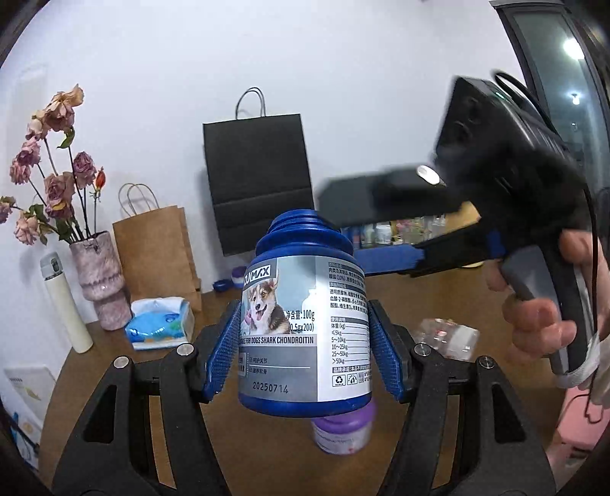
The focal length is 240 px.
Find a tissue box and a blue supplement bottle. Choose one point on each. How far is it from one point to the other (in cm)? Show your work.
Tissue box: at (160, 322), depth ≈ 38.0 cm
Blue supplement bottle: at (305, 336), depth ≈ 8.2 cm
Difference across the image ≈ 30.6 cm
Depth difference = 38.0 - 8.2 = 29.8 cm
Straight-line distance = √(difference across the image² + depth difference²) = √(30.6² + 29.8²) = 42.7 cm
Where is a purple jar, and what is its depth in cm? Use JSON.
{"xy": [343, 431], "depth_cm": 16.1}
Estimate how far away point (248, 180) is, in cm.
53.5
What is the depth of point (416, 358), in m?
0.070
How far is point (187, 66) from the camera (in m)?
0.484
